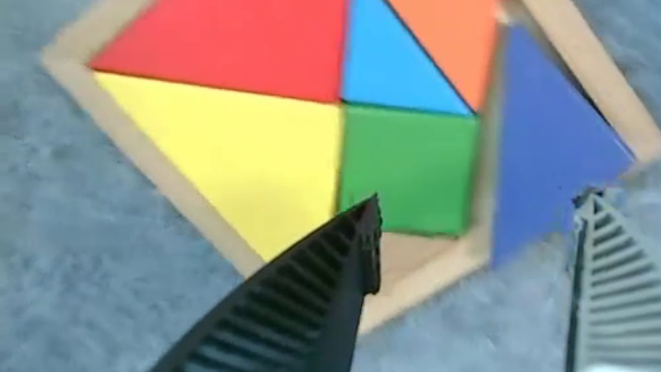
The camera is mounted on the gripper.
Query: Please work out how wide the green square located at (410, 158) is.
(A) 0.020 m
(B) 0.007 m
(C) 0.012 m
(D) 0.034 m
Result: (D) 0.034 m
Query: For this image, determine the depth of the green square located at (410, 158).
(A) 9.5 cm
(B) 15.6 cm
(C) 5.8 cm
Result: (B) 15.6 cm
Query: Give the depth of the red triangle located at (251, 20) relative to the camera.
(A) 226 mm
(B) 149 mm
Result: (B) 149 mm
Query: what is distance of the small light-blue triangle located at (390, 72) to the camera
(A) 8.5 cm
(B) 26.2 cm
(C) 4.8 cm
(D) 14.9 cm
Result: (D) 14.9 cm
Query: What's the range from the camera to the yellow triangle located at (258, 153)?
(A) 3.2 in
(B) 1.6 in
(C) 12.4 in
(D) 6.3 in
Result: (D) 6.3 in
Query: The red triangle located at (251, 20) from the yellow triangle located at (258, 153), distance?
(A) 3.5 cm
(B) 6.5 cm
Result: (A) 3.5 cm
